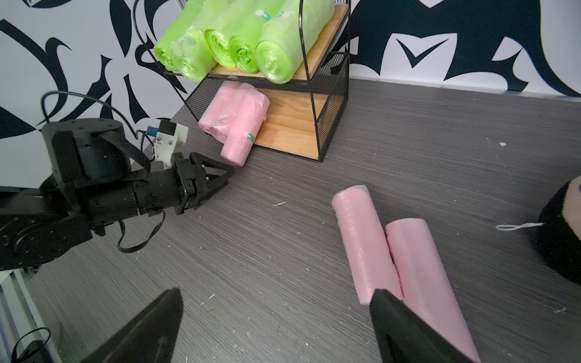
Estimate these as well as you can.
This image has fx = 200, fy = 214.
Of the green-labelled roll located at (279,52) and the pink roll located at (374,273), how many sit further right in the photo than the pink roll located at (374,273): one or none?
=> none
In 'from the camera, the pink roll located at (374,273) is on the ___ of the green-labelled roll located at (279,52)', which option is incorrect, left or right?
=> left
